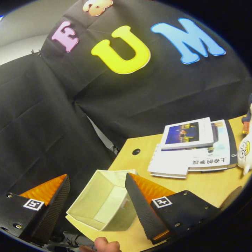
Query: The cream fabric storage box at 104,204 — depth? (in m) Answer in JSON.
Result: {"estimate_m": 0.393}
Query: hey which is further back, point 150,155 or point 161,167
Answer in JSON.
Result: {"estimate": "point 150,155"}
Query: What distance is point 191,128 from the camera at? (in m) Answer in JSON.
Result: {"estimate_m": 0.460}
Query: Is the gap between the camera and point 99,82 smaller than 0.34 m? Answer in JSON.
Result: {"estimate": false}
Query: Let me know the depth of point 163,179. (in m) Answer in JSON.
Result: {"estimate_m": 0.425}
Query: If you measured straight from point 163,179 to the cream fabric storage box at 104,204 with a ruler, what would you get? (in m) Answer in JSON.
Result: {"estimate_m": 0.289}
